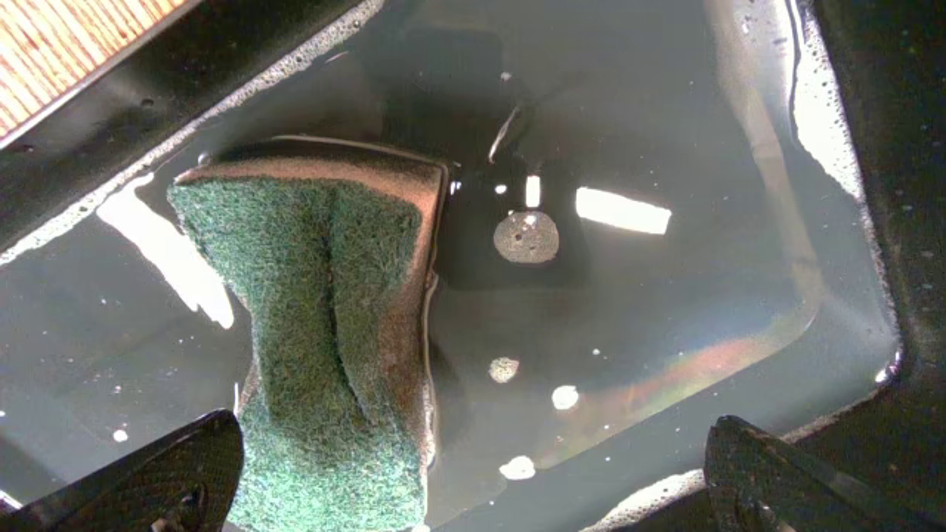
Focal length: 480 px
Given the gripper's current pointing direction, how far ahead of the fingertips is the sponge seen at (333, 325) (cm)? 1.6 cm.
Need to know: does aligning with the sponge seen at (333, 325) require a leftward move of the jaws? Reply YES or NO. YES.
